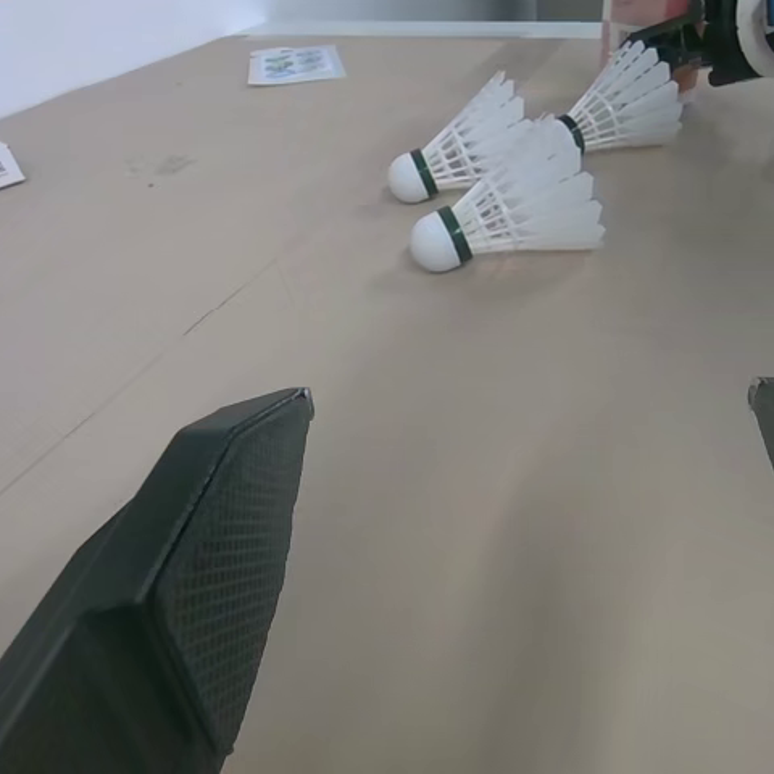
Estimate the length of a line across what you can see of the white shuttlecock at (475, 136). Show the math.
Real size ≈ 8.1 cm
Edge pixels: (402, 199), (521, 98)
Size in pixels = √((521 - 402)² + (199 - 98)²) = 156 px
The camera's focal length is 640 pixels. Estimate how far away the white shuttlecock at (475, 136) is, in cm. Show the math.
Depth = focal length · real size / size in pixels = 640 · 8.1 / 156 = 33.2 cm
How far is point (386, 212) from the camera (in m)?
0.339
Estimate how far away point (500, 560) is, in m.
0.170
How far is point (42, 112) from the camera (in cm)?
52.6
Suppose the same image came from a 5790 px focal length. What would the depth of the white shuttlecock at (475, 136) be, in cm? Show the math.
Depth = focal length · real size / size in pixels = 5790 · 8.1 / 156 = 300.6 cm
